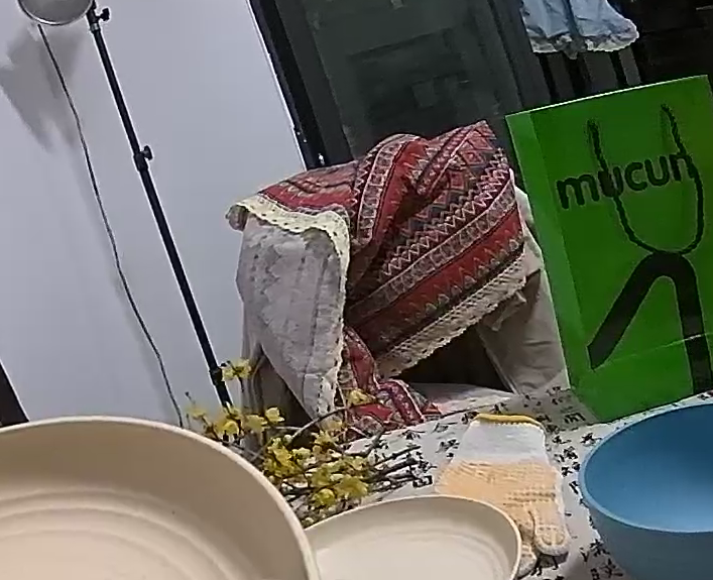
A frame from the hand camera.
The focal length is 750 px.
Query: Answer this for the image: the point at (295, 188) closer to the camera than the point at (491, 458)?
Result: No
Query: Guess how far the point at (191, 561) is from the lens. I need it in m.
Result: Maybe 0.18 m.
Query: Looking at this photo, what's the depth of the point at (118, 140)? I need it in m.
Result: Around 1.86 m.
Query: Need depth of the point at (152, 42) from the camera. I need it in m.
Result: It's 1.90 m away.
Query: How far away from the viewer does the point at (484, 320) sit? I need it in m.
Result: I'd say 1.28 m.
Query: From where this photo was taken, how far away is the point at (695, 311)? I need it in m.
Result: 0.63 m, roughly.
